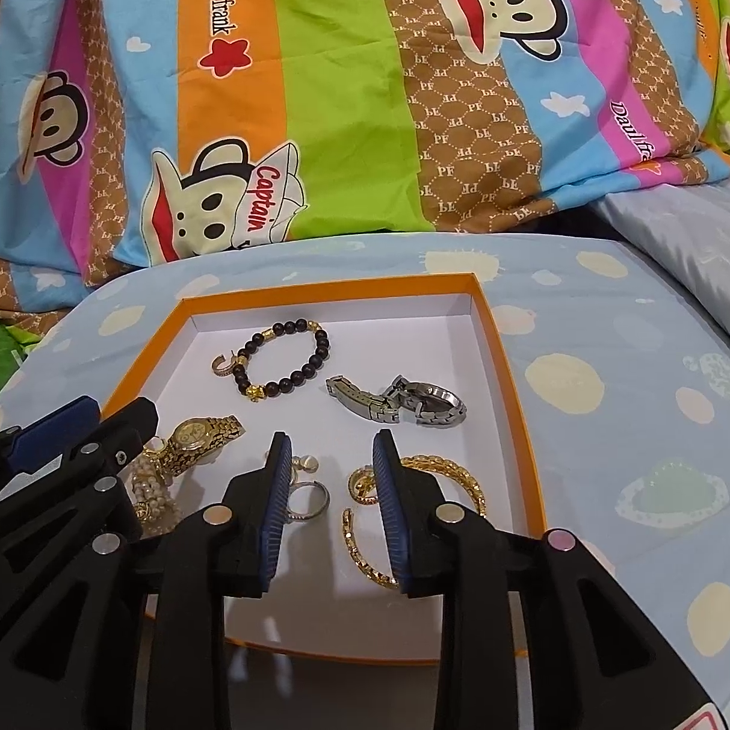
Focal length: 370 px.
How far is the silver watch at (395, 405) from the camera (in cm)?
18.1
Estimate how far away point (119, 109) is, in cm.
39.8
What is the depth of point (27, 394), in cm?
25.3
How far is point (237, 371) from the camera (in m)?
0.220
